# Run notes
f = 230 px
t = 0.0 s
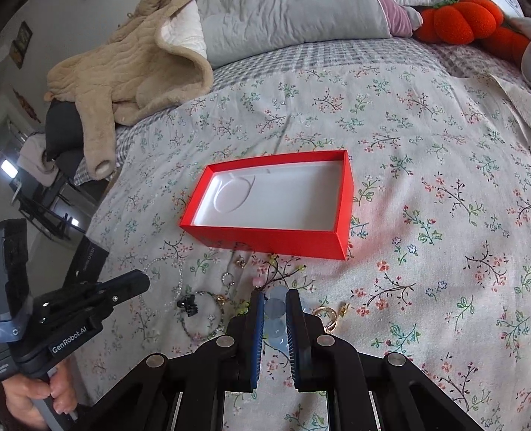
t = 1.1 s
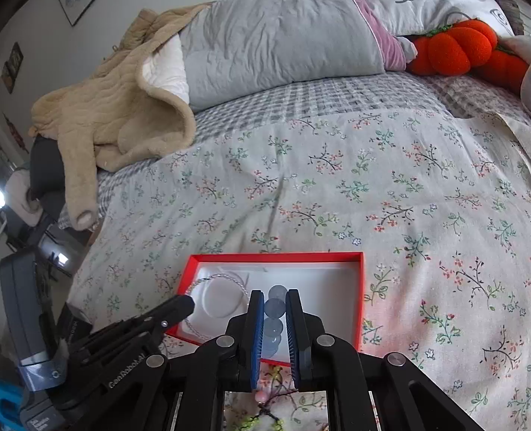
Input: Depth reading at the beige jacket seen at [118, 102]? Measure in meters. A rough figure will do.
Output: Estimated at 0.71 m.
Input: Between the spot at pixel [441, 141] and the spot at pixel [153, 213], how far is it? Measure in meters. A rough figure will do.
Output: I get 0.56 m.
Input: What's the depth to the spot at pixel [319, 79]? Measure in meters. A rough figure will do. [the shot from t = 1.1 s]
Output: 0.57 m or so.
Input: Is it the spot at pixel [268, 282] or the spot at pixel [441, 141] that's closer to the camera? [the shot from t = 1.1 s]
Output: The closer one is the spot at pixel [268, 282].
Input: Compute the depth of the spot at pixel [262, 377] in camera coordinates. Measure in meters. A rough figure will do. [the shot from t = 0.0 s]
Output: The camera is 0.17 m from the spot at pixel [262, 377].
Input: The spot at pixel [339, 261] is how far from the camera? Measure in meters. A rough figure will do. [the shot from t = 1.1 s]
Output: 0.18 m from the camera.
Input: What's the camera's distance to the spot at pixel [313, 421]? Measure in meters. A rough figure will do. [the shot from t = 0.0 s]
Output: Estimated at 0.13 m.
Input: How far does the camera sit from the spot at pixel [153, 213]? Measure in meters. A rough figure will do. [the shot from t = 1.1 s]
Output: Its depth is about 0.46 m.
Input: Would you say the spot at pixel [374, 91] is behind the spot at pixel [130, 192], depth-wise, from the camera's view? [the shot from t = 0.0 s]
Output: No.
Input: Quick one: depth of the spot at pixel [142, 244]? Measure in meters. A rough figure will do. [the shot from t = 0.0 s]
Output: About 0.34 m.
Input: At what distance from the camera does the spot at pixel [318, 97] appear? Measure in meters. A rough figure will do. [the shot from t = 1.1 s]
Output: Maybe 0.46 m.
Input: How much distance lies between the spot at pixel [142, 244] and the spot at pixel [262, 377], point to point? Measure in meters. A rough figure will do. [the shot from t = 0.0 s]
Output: About 0.28 m apart.
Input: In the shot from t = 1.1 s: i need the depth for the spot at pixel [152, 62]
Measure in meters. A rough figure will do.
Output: It's 0.58 m away.
